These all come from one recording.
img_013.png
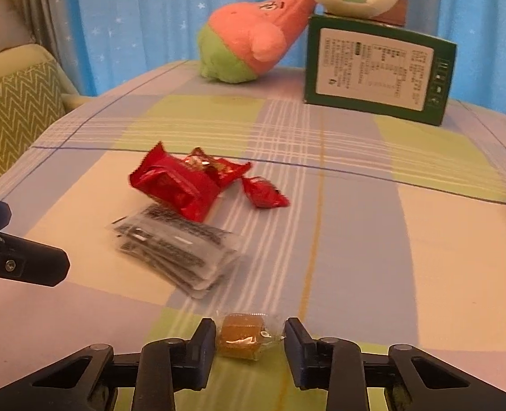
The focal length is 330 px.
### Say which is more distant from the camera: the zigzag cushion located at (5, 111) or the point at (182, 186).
zigzag cushion located at (5, 111)

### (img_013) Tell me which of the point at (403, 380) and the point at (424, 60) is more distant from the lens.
point at (424, 60)

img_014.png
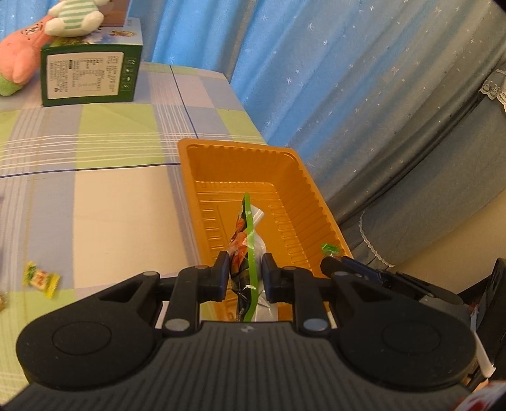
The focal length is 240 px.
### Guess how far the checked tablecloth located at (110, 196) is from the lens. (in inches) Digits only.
11.5

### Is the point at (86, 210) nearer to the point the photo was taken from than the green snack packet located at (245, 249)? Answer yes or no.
No.

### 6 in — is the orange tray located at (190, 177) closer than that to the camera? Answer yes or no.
No.

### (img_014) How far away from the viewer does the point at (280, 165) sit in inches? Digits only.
16.6

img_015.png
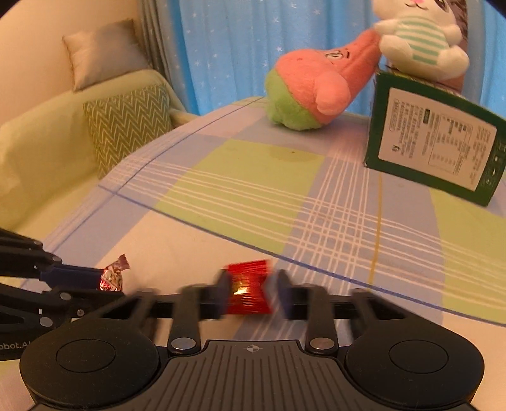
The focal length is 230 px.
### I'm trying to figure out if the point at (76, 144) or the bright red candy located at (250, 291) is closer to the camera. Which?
bright red candy located at (250, 291)

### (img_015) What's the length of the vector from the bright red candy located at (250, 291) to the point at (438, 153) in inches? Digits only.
10.7

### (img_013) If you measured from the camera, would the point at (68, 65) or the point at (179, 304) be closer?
point at (179, 304)

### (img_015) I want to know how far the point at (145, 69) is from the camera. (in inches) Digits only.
39.3

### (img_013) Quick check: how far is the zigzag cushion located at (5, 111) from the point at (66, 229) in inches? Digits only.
37.6

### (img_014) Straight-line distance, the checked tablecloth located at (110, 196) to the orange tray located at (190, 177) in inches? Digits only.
4.8

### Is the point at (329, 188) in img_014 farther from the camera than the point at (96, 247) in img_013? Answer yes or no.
Yes.

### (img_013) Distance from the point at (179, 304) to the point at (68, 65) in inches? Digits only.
54.9

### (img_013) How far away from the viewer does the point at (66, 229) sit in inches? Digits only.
9.4

